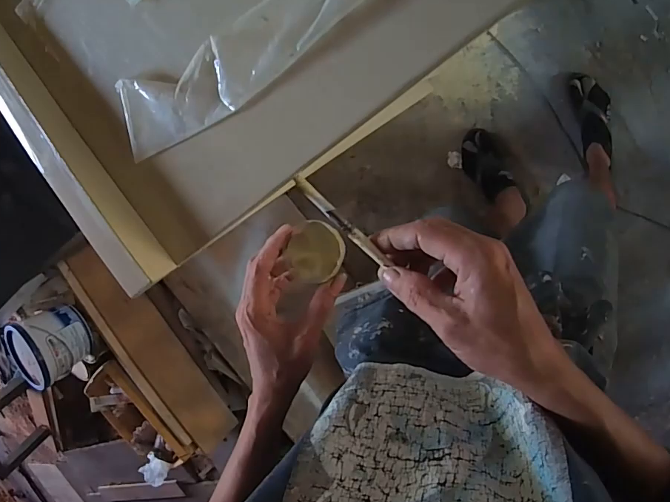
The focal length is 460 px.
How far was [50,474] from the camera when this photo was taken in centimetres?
211.8

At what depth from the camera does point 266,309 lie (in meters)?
0.395

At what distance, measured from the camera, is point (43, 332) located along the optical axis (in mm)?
987

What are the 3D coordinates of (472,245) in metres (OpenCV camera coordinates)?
(0.085, -0.004, 0.270)

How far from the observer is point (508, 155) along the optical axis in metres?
1.142

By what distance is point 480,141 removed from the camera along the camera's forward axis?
114.0 cm

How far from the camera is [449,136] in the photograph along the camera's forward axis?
1.205 m

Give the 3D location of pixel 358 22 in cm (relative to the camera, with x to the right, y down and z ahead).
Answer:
(1.0, -6.7, 12.3)

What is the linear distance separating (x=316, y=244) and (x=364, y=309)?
177 mm

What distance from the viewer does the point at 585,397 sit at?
0.253 meters

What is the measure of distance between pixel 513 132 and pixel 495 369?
3.376 feet

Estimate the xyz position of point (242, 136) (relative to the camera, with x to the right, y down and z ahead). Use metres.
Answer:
(-0.031, -0.040, 0.154)

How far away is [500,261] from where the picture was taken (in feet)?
0.868

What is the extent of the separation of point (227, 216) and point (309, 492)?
17.5cm

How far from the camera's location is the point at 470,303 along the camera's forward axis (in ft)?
0.873
